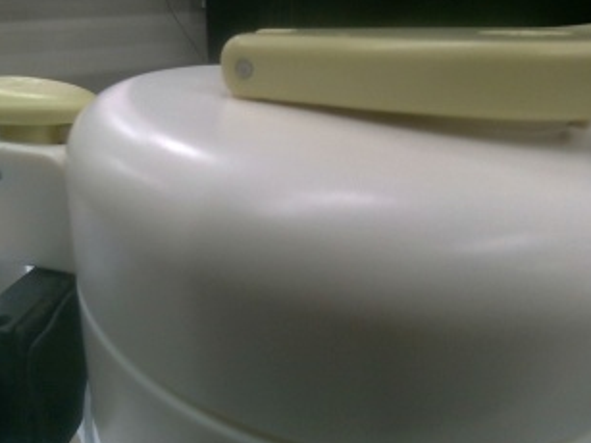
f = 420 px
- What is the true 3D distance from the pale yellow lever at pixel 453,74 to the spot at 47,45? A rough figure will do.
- I get 140 centimeters.
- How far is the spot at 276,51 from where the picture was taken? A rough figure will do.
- Close to 7 centimeters.
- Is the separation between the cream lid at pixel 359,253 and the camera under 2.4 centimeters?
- no
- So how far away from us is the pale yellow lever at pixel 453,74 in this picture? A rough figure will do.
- Close to 6 centimeters.
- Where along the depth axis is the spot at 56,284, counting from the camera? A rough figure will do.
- 7 centimeters from the camera.
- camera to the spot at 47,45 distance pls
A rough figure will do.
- The depth is 115 centimeters.
